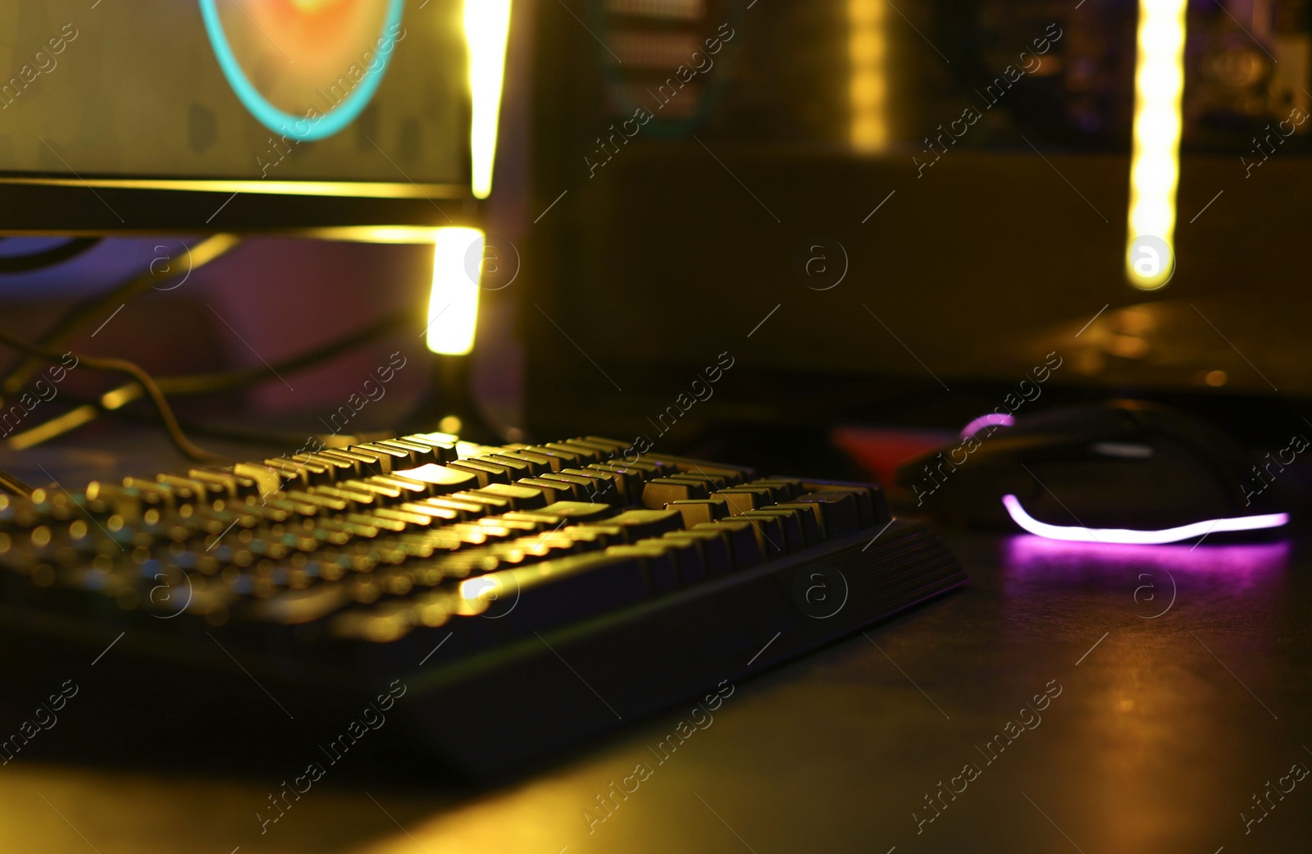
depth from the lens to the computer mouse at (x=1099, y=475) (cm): 58.8
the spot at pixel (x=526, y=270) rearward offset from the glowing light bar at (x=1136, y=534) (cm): 15.7
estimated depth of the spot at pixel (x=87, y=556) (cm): 42.4
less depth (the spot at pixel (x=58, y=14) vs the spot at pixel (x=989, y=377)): spot at pixel (x=58, y=14)
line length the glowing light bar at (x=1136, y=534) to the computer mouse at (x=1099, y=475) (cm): 2.3
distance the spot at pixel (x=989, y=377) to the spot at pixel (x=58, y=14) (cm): 35.1
